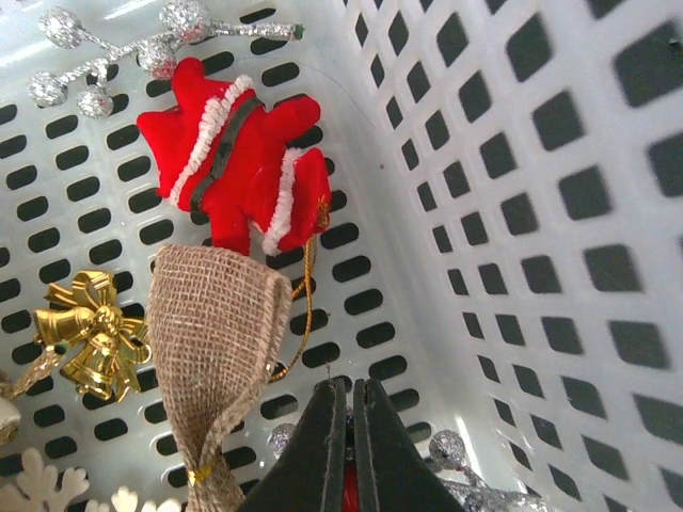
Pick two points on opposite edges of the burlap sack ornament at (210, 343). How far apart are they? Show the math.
True size: about 5.0 cm
Edge pixels: (187, 468), (229, 250)
Size in the image = sqrt((229 - 187)^2 + (468 - 250)^2) = 222 px
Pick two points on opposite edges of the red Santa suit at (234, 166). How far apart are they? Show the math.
True size: about 3.6 cm
Edge pixels: (212, 233), (258, 99)
Size in the image = sqrt((258 - 212)^2 + (233 - 99)^2) = 142 px
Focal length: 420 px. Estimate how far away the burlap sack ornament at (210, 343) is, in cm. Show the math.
Depth = focal length * true size / size in the image = 420 * 5.0 / 222 = 9.5 cm
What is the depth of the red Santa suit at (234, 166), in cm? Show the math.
Depth = focal length * true size / size in the image = 420 * 3.6 / 142 = 10.6 cm
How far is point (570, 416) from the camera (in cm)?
7.2
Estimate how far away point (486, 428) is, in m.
0.103
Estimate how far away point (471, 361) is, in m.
0.101
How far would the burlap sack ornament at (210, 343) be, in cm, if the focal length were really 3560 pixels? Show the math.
Depth = focal length * true size / size in the image = 3560 * 5.0 / 222 = 80.2 cm
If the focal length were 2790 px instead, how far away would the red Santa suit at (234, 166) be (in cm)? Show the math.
Depth = focal length * true size / size in the image = 2790 * 3.6 / 142 = 70.7 cm
